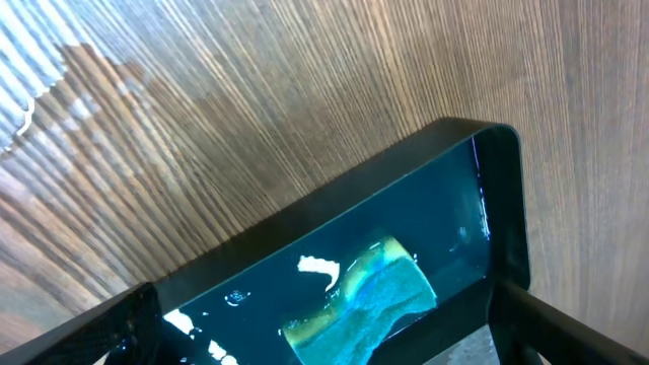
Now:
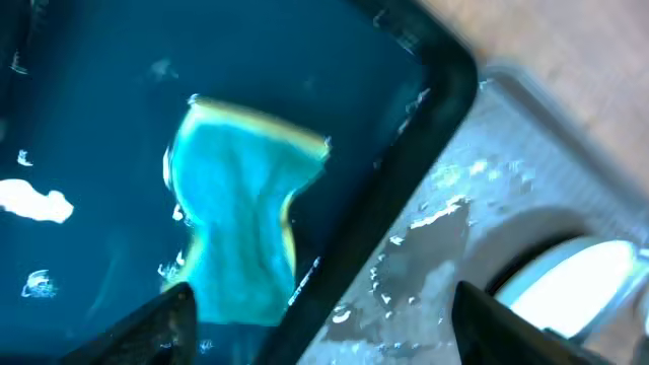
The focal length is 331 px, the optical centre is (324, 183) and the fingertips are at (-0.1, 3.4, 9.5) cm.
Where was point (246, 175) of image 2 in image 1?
[399, 295]
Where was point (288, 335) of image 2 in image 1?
out of view
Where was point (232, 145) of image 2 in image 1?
[408, 277]
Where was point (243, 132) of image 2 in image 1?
[417, 273]
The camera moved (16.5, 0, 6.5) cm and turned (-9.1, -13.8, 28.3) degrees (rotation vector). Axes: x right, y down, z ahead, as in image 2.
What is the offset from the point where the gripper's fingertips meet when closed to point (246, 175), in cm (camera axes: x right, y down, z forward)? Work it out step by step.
In image 1: (399, 295)
Lens distortion: small
With the camera's turn undone = (399, 295) rotated by (9.1, 13.8, -28.3) degrees = (519, 177)
Disparity in x = 519 − 246 = 273 px
Pixels from centre = 519 − 324 = 195 px
Depth = (focal length × move right − pixels from centre × move ahead) ÷ disparity = (331 × 16.5 − 195 × 6.5) ÷ 273 = (5461.5 − 1267.5) ÷ 273 = 4194 ÷ 273 = 15.4 cm
Right of the camera = (x − centre x) × depth ÷ focal length = (246 − 324) × 15.4 ÷ 331 = -3.6 cm
Down from the camera = (y − centre y) × depth ÷ focal length = (175 − 183) × 15.4 ÷ 331 = -0.4 cm
Offset = (right, down, depth) − fingertips = (-3.6, -0.4, 15.4) − (-0.1, 3.4, 9.5) = (-3.5, -3.8, 5.9) cm
Is that point where the fingertips would close? no
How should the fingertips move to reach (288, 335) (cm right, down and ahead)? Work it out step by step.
In image 1: out of view, so can't triangulate
Estimated depth ≈ 22.3 cm
Right of the camera = (x − centre x) × depth ÷ focal length = (288 − 324) × 22.3 ÷ 331 = -2.4 cm
Down from the camera = (y − centre y) × depth ÷ focal length = (335 − 183) × 22.3 ÷ 331 = 10.2 cm
Offset = (right, down, depth) − fingertips = (-2.4, 10.2, 22.3) − (-0.1, 3.4, 9.5) = (-2.3, 6.8, 12.8) cm
Is that point where the fingertips would close? no
